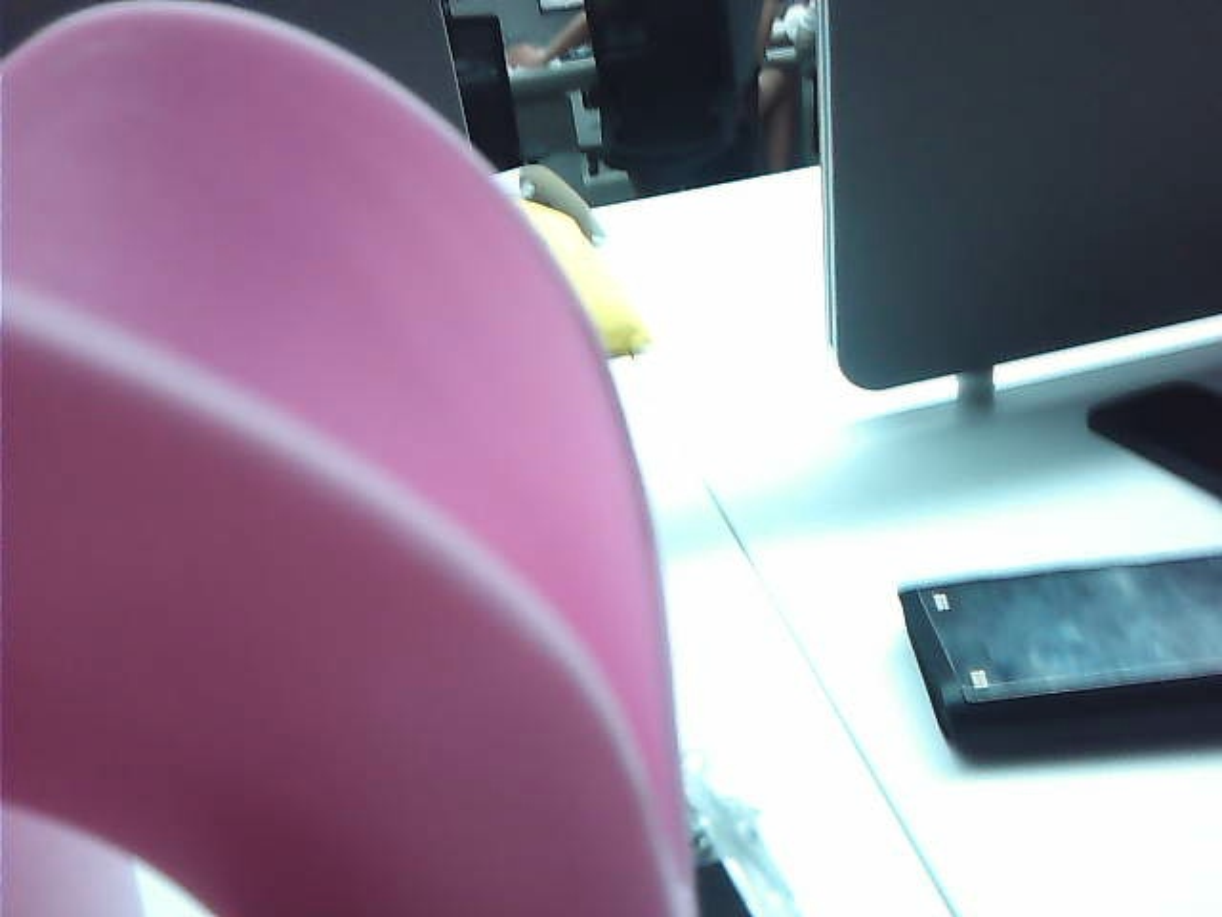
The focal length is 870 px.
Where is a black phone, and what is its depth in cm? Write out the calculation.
Location: (1054, 658)
Edges: (1060, 570), (1072, 742)
Span in the image = sqrt((1072 - 1060)^2 + (742 - 570)^2) = 172 px
True span ≈ 7.3 cm
Depth = focal length * true span / span in the image = 870 * 7.3 / 172 = 36.9 cm
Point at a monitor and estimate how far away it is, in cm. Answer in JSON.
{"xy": [1024, 151], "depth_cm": 50.7}
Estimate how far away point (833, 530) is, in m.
0.480
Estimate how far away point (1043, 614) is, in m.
0.359
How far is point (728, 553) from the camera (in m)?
0.474
